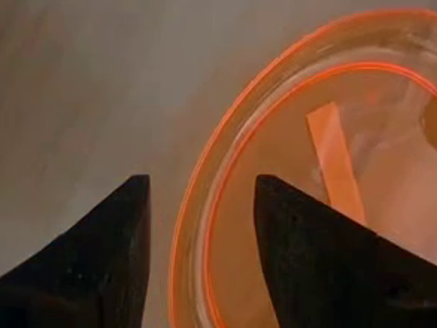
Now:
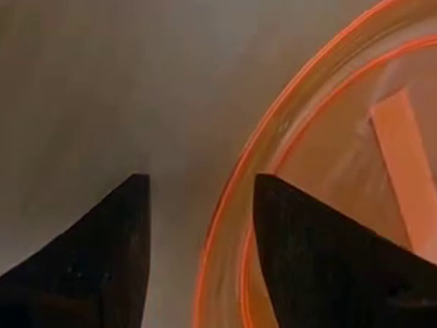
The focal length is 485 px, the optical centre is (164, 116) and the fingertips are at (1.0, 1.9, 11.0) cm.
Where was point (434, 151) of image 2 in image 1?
[355, 154]
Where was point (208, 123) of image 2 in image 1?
[182, 120]
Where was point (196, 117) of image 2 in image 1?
[174, 115]
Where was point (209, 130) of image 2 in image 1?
[183, 126]
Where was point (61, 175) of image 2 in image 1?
[70, 155]
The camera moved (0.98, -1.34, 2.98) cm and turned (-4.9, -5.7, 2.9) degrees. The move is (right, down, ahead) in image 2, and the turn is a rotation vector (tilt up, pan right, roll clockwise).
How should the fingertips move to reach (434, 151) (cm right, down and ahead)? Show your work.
Match in image 1: (355, 154)
Lens distortion: small
Without the rotation = (355, 154) rotated by (4.9, 5.7, -2.9) degrees = (413, 102)
Shift in y = 102 − 151 = -49 px
Pixels from centre = 102 − 116 = -14 px
Depth = (focal length × move down − pixels from centre × move ahead) / shift = (485 × (-1.34) − (-14) × 2.98) / (-49) = (-649.9 − (-41.72)) / (-49) = -608.18 / (-49) = 12.4 cm
Right of the camera = (x − centre x) × depth / focal length = (434 − 164) × 12.4 / 485 = 6.9 cm
Down from the camera = (y − centre y) × depth / focal length = (151 − 116) × 12.4 / 485 = 0.9 cm
Offset = (right, down, depth) − fingertips = (6.9, 0.9, 12.4) − (1.0, 1.9, 11.0) = (5.9, -1.0, 1.4) cm
Would the fingertips close on that exact spot? no
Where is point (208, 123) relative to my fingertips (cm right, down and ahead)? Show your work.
Match in image 1: (182, 120)
Lens distortion: small
Without the rotation = (182, 120) rotated by (4.9, 5.7, -2.9) degrees = (230, 76)
Shift in y = 76 − 123 = -47 px
Pixels from centre = 76 − 116 = -40 px
Depth = (focal length × move down − pixels from centre × move ahead) / shift = (485 × (-1.34) − (-40) × 2.98) / (-47) = (-649.9 − (-119.2)) / (-47) = -530.7 / (-47) = 11.3 cm
Right of the camera = (x − centre x) × depth / focal length = (208 − 164) × 11.3 / 485 = 1.0 cm
Down from the camera = (y − centre y) × depth / focal length = (123 − 116) × 11.3 / 485 = 0.2 cm
Offset = (right, down, depth) − fingertips = (1.0, 0.2, 11.3) − (1.0, 1.9, 11.0) = (0.0, -1.7, 0.3) cm
Would the fingertips close on that exact spot? maybe
